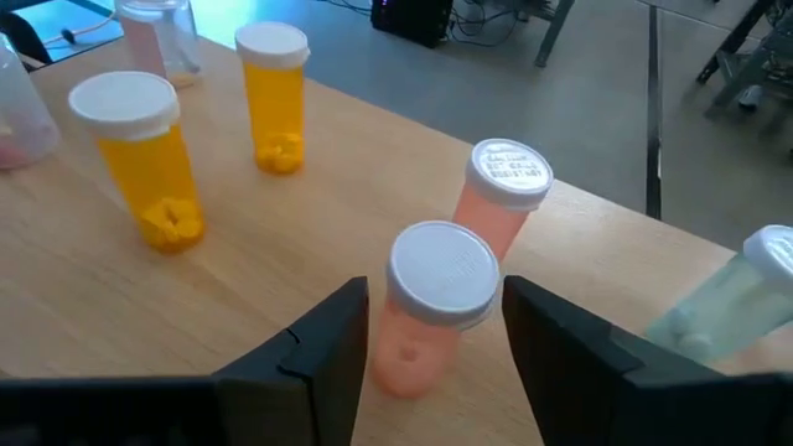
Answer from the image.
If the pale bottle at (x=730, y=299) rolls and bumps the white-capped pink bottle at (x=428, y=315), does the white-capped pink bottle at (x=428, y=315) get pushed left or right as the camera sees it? left
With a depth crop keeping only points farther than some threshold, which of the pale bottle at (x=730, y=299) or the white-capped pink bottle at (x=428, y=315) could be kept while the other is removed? the pale bottle
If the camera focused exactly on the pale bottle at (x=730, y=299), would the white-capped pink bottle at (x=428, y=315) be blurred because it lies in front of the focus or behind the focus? in front of the focus
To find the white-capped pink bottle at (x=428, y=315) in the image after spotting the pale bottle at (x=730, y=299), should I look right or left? left
